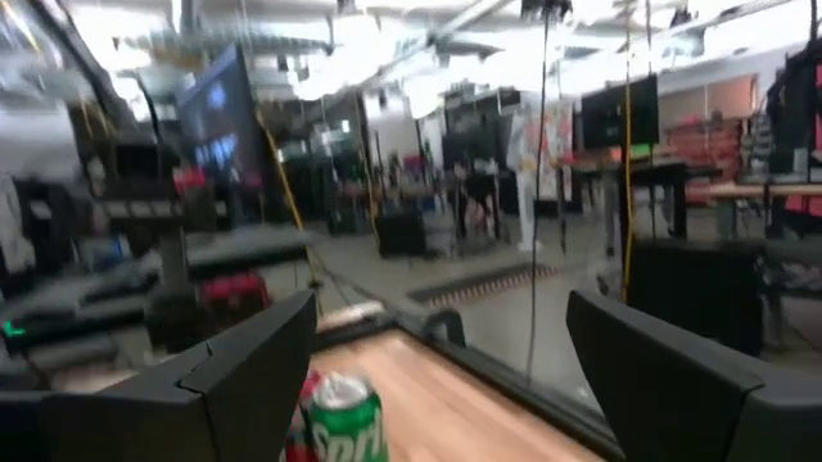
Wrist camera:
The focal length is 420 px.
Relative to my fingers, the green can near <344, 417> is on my left.
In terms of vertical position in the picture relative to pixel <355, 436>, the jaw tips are further up.
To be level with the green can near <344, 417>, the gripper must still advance 173 mm.
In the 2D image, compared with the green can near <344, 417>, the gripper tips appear higher.
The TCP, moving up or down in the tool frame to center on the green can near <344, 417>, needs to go 208 mm down.
